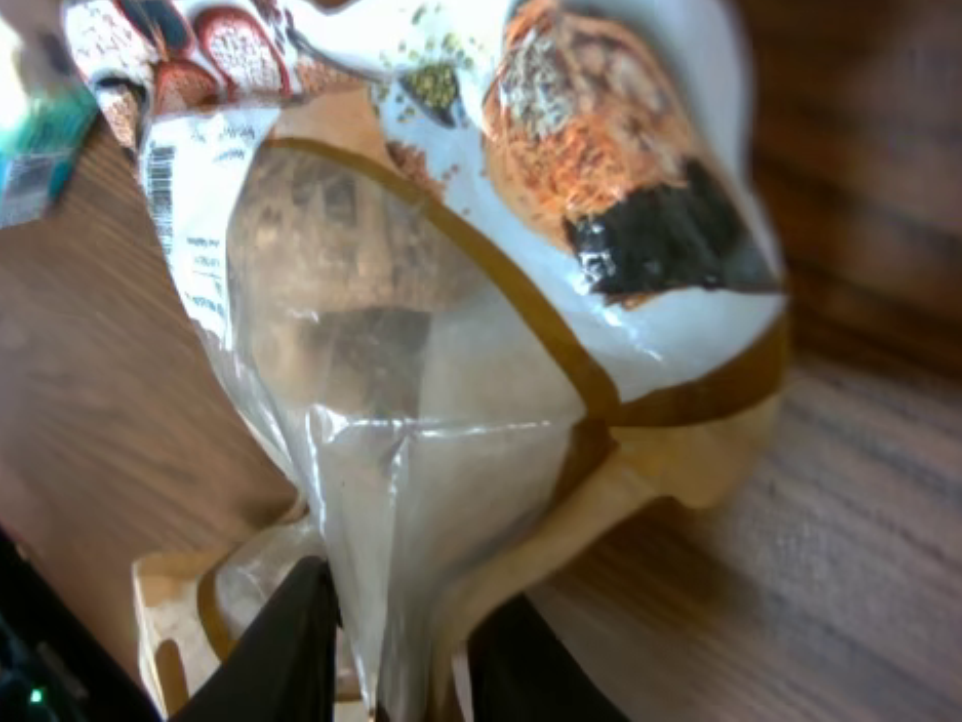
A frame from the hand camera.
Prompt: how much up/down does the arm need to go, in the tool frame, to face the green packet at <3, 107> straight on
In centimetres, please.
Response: Up 5.8 cm.

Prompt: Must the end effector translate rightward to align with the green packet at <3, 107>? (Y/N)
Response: N.

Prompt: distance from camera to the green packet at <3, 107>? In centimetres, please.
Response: 16.6 cm.

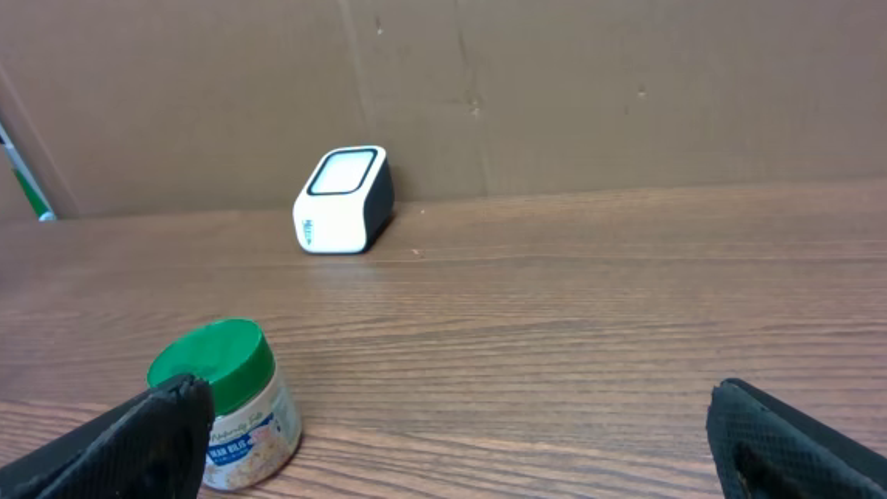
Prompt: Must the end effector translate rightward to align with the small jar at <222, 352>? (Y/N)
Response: N.

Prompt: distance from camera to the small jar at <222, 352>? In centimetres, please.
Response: 29.5 cm.

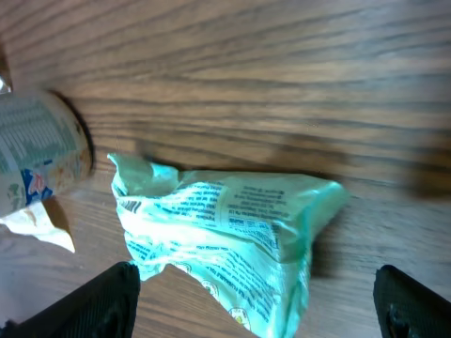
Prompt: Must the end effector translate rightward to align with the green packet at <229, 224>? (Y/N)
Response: N.

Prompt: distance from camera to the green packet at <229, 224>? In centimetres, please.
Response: 11.9 cm.

